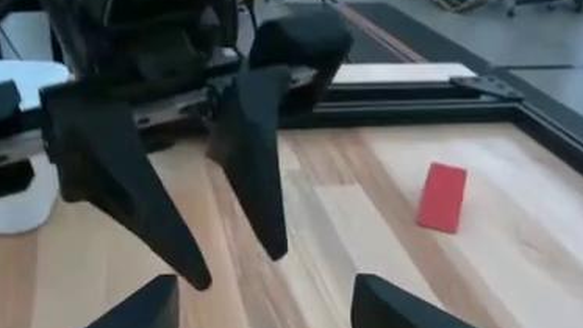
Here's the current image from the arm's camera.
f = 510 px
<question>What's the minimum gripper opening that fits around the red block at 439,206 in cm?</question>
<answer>approximately 3.2 cm</answer>
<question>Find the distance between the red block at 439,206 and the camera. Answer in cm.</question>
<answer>approximately 40.9 cm</answer>
